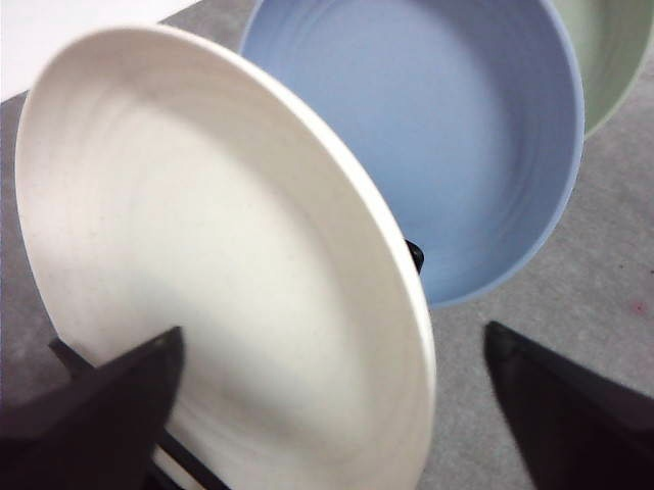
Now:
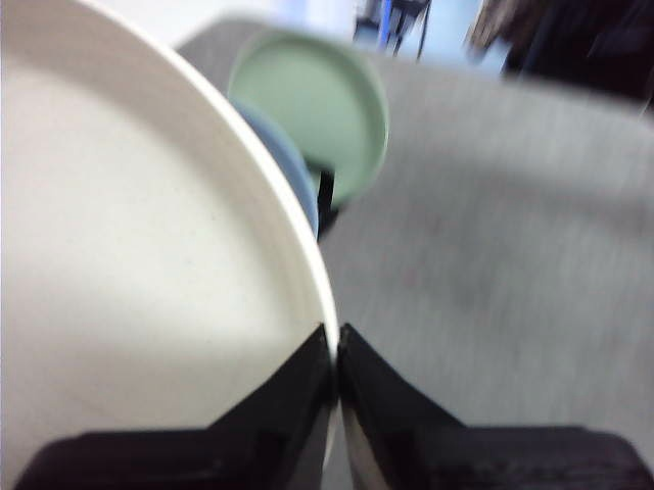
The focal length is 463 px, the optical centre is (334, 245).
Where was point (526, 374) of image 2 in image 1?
out of view
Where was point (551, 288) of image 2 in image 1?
out of view
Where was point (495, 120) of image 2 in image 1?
out of view
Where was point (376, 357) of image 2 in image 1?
on the gripper
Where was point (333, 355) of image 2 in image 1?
on the gripper
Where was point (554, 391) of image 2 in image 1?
out of view
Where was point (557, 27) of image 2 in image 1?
out of view
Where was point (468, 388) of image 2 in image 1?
out of view
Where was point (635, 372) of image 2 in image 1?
out of view
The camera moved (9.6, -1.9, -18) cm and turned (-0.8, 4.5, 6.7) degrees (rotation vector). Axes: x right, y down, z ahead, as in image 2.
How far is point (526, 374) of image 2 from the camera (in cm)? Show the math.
In image 1: out of view, so can't triangulate
Depth by eye: about 44.3 cm
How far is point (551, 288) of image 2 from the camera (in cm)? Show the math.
In image 1: out of view, so can't triangulate
Depth by eye: about 50.4 cm
